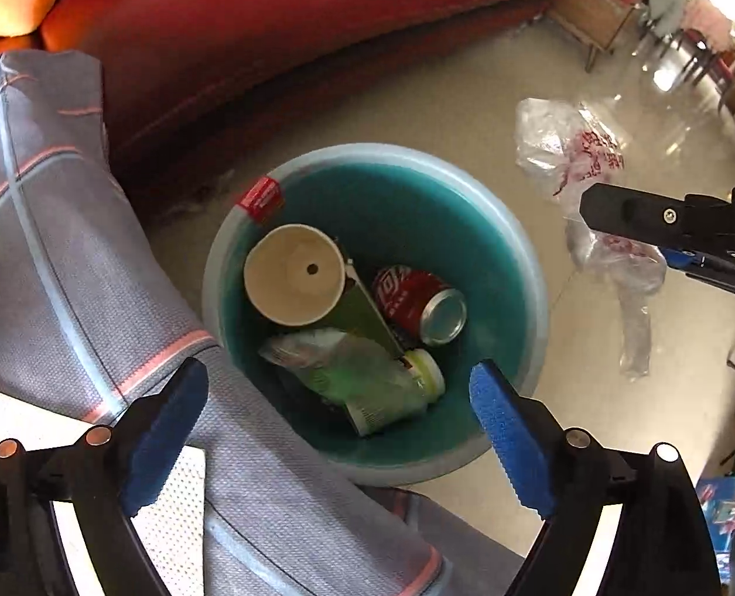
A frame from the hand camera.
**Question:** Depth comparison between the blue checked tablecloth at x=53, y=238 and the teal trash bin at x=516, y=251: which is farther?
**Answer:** teal trash bin

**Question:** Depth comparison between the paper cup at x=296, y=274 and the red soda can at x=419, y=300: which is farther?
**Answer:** red soda can

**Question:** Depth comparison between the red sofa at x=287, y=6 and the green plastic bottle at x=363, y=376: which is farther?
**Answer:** red sofa

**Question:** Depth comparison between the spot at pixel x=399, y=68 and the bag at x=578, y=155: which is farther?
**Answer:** spot at pixel x=399, y=68

